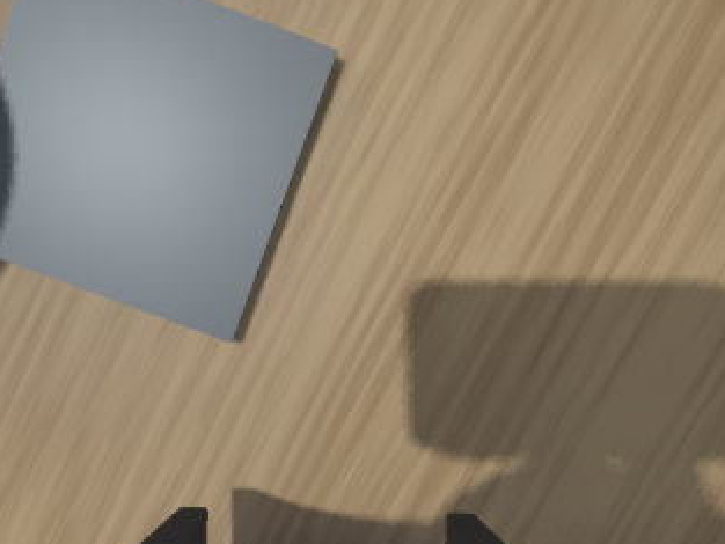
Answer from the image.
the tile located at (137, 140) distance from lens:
12.5 centimetres
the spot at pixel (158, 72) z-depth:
12.4 centimetres
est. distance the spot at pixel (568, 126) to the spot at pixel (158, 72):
8.8 centimetres
